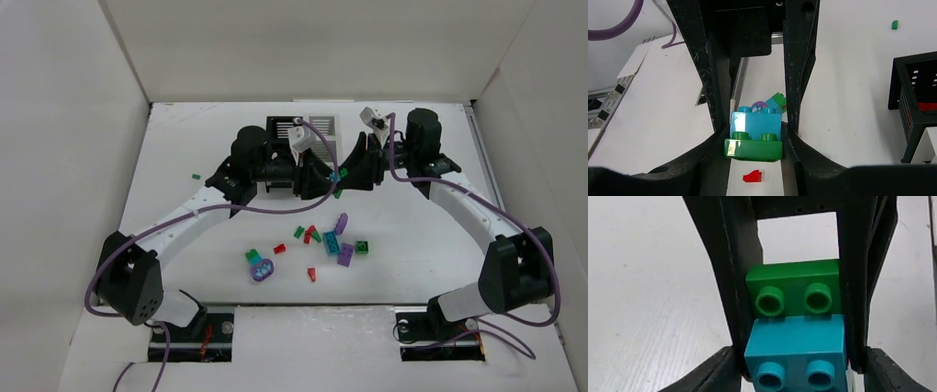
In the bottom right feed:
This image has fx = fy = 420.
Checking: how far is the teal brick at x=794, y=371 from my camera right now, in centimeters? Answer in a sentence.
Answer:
Looking through the camera, the teal brick at x=794, y=371 is about 13.2 cm away.
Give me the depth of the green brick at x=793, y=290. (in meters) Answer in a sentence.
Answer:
Looking through the camera, the green brick at x=793, y=290 is about 0.138 m away.
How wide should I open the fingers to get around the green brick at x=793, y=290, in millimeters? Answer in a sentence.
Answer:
The span of the green brick at x=793, y=290 from edge to edge is 18 mm.
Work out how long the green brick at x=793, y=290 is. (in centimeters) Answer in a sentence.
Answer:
At its longest, the green brick at x=793, y=290 measures roughly 3.1 cm.
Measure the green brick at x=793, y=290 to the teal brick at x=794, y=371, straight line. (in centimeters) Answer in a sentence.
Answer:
The distance separating the green brick at x=793, y=290 and the teal brick at x=794, y=371 is roughly 2.7 cm.
